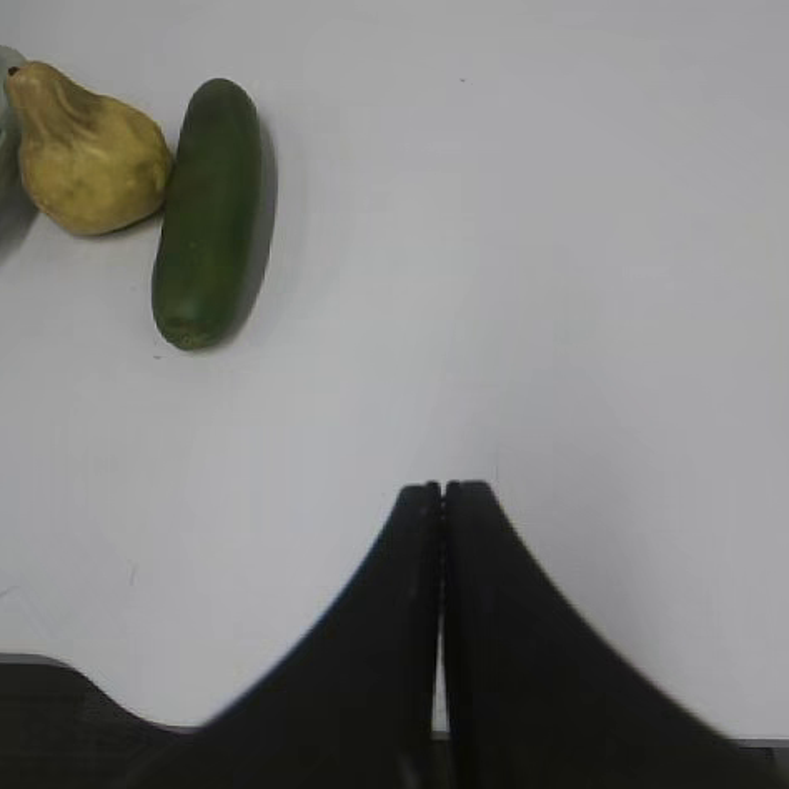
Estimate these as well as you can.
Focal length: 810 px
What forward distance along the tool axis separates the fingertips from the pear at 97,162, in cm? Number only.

31.4

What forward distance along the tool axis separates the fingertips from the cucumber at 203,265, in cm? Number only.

27.4

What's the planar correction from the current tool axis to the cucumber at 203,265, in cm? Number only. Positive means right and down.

(-10.7, 4.1)

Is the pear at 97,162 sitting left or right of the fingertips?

left

